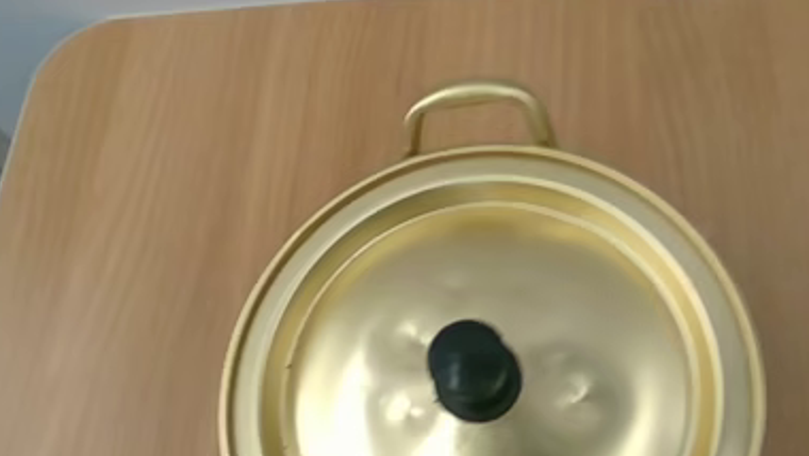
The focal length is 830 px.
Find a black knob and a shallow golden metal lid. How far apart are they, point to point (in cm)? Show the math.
Black knob: at (477, 380), depth ~ 23.7 cm
Shallow golden metal lid: at (360, 418), depth ~ 26.9 cm
Offset in the image plane ~ 3.8 cm
Depth offset = 26.9 - 23.7 = 3.2 cm
Straight-line distance = sqrt(offset in the image plane**2 + depth offset**2) = sqrt(3.8**2 + 3.2**2) = 5.0 cm
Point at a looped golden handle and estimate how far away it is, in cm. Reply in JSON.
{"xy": [473, 92], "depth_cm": 28.0}
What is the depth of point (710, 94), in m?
0.363
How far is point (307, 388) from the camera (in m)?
0.282
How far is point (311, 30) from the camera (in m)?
0.432
